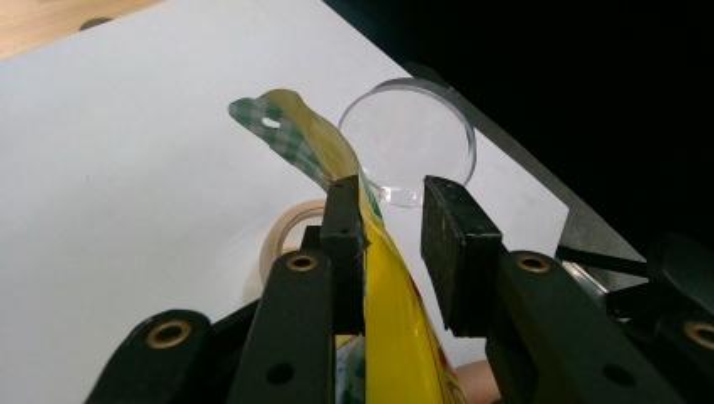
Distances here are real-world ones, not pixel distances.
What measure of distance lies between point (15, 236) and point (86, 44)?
18.3 centimetres

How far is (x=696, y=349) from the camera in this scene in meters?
0.06

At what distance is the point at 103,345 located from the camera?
0.766 feet

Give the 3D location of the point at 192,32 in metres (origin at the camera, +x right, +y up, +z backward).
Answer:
(-0.169, 0.175, -0.374)

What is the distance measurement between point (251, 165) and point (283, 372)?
0.30 meters

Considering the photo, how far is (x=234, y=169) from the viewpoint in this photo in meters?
0.32

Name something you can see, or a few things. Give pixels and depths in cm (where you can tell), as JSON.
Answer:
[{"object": "tape roll", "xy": [282, 234], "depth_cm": 21.5}, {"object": "bag", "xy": [383, 278]}, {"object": "round lid", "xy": [410, 140], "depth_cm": 20.9}]

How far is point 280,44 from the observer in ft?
1.35

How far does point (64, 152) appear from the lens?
277 mm

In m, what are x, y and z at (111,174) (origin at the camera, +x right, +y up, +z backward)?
(-0.191, 0.022, -0.283)

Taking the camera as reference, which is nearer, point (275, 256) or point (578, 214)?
point (275, 256)

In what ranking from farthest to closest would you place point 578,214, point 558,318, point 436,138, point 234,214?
point 578,214, point 234,214, point 436,138, point 558,318

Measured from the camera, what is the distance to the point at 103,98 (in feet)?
1.01

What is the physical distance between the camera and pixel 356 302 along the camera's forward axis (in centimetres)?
8.3

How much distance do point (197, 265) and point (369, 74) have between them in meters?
0.30

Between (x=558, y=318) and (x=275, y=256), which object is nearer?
(x=558, y=318)

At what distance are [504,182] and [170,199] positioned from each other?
365 mm

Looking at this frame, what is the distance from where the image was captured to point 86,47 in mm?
322
